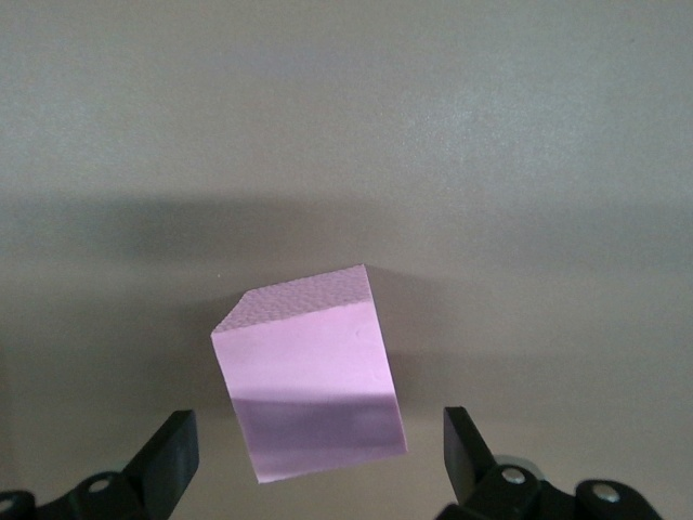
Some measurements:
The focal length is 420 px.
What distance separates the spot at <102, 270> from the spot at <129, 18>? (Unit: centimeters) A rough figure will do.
About 12 cm
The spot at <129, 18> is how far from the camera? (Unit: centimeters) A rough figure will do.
About 18 cm
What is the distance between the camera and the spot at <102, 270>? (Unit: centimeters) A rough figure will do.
About 20 cm
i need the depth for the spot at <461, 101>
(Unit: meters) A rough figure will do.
About 0.19 m
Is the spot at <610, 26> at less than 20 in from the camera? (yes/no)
Yes
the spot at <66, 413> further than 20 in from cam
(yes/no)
No
